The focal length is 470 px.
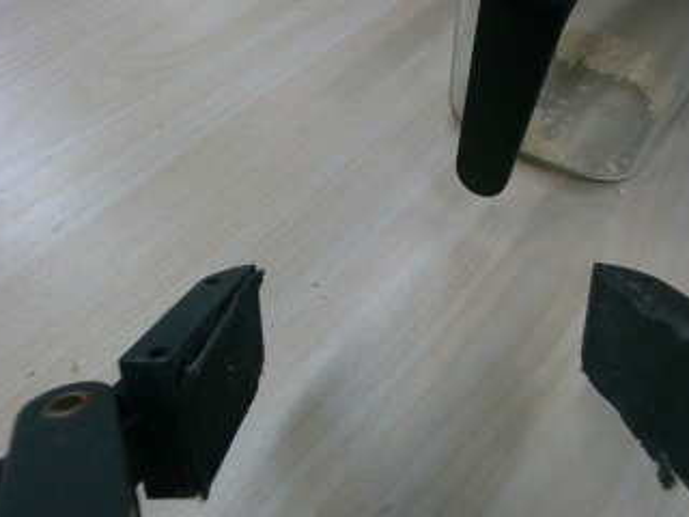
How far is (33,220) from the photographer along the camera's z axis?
0.17 metres

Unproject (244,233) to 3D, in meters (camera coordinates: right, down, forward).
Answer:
(-0.032, -0.008, 0.155)

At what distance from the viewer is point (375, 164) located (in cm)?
16.6

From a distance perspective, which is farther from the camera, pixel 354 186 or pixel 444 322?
pixel 354 186

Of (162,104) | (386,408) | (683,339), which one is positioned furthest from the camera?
(162,104)

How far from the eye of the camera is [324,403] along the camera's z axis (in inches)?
4.83

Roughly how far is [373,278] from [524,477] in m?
0.07

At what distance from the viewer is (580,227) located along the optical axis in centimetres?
14.3

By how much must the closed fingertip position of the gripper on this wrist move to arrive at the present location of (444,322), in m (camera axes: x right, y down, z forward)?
(0.008, 0.012, 0.020)

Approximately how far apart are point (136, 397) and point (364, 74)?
0.16 m

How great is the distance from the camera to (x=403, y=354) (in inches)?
5.02

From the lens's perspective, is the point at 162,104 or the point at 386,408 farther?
the point at 162,104

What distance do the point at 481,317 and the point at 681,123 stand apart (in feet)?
0.37

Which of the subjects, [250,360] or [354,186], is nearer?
[250,360]

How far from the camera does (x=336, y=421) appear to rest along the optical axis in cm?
12.0

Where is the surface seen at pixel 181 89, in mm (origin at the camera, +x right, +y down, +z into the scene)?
(-67, -70, 198)

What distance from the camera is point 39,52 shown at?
221mm

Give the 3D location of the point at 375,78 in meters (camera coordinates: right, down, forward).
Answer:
(0.013, -0.074, 0.191)

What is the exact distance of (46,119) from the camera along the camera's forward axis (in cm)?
19.4

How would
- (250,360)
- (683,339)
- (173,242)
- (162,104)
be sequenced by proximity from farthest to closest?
(162,104), (173,242), (250,360), (683,339)

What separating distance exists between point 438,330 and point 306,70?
128 mm

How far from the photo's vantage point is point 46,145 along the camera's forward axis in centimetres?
18.6

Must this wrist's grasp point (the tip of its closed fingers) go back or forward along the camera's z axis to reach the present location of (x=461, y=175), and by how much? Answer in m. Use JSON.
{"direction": "forward", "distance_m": 0.021}

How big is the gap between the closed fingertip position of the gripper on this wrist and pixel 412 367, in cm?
2.7

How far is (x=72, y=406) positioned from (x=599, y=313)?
0.292 feet

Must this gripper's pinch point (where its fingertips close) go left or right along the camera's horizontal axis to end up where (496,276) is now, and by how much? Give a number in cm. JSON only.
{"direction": "right", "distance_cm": 2.5}
